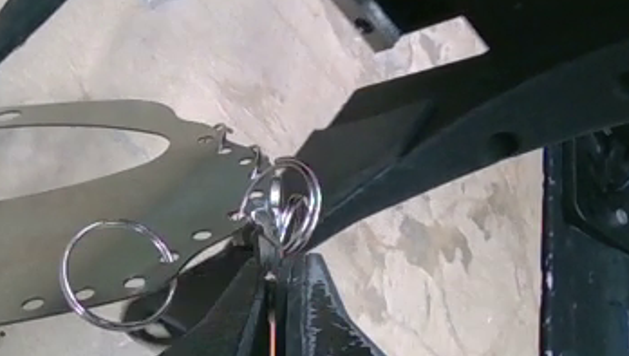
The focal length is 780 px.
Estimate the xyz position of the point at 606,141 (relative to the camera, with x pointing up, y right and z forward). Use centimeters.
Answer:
(2.3, 18.7, 49.1)

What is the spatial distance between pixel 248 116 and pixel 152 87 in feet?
0.151

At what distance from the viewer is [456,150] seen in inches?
6.89

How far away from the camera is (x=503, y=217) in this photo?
0.422 metres

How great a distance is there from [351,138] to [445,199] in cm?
21.2

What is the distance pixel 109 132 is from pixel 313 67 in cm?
12.0

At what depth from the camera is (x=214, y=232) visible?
0.159 m

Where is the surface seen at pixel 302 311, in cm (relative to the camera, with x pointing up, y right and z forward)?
(-2.0, -0.2, 11.5)

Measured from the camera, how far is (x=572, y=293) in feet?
1.394

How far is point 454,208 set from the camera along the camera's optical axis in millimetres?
401

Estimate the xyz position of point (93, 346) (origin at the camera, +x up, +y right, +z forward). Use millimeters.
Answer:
(-56, -73, 262)

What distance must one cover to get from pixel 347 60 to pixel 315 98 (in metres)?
0.037

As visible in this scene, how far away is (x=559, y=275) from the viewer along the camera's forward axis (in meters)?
0.426

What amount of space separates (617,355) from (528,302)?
65mm

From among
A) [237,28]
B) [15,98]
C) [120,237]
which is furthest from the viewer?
[237,28]

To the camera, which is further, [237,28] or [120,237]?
[237,28]

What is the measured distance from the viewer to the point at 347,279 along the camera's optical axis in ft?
1.114

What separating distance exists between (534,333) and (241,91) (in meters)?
0.194

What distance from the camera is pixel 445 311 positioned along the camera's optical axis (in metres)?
0.367

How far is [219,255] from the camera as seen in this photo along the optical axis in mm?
158

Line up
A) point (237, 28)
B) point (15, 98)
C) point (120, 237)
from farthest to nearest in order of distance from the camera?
point (237, 28), point (15, 98), point (120, 237)

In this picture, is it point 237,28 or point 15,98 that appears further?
point 237,28
